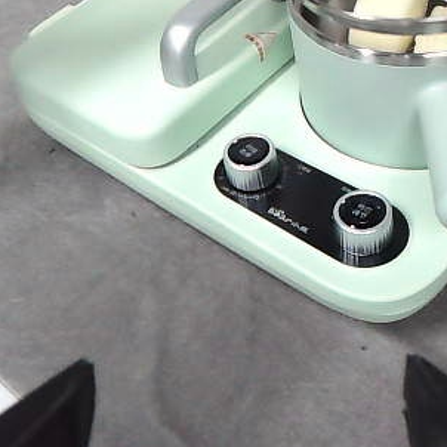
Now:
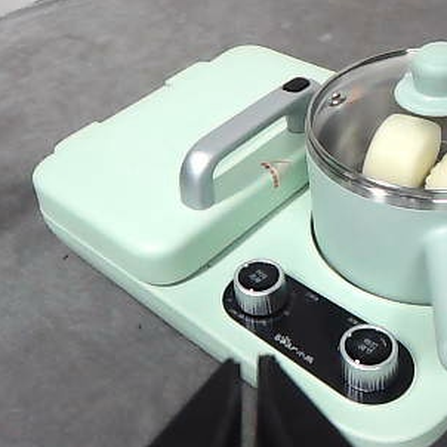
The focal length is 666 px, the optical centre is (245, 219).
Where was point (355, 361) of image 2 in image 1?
[350, 227]
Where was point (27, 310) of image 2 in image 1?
[19, 204]
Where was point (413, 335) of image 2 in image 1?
[407, 198]
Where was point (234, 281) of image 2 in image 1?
[224, 159]
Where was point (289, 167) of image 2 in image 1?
[274, 39]
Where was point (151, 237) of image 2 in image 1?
[136, 119]
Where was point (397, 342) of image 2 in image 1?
[391, 206]
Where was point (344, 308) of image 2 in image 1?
[337, 178]
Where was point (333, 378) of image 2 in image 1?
[329, 246]
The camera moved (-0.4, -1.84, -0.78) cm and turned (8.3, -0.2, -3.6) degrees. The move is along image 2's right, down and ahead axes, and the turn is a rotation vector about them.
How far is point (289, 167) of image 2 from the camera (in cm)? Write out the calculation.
In image 1: (274, 39)
Lens distortion: small
Corrected for the turn = (274, 39) rotated by (-8.3, 0.2, 3.6) degrees = (283, 141)
Parallax in y = 141 - 167 = -26 px
Pixels from centre = 141 - 219 = -78 px
Depth = (focal length · move down - pixels from centre · move ahead) / parallax = (666 · (-1.84) - (-78) · (-0.78)) / (-26) = (-1225.44 - 60.84) / (-26) = -1286.28 / (-26) = 49.5 cm
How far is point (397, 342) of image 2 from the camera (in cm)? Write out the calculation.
In image 1: (391, 206)
Lens distortion: small
Corrected for the turn = (391, 206) rotated by (-8.3, 0.2, 3.6) degrees = (392, 312)
Parallax in y = 312 - 342 = -30 px
Pixels from centre = 312 - 219 = 93 px
Depth = (focal length · move down - pixels from centre · move ahead) / parallax = (666 · (-1.84) - 93 · (-0.78)) / (-30) = (-1225.44 - (-72.54)) / (-30) = -1152.9 / (-30) = 38.4 cm
